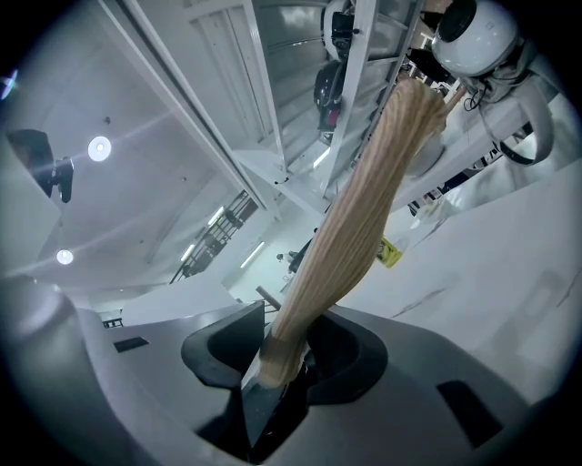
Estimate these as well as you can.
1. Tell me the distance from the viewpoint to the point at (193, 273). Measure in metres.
~4.126 metres
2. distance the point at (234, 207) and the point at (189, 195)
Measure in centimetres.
~212.1 centimetres
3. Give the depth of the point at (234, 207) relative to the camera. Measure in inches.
~174.2 inches
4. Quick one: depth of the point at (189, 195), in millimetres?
~4556 millimetres
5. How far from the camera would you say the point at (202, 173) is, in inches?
~174.1 inches
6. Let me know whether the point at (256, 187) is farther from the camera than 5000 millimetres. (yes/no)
no
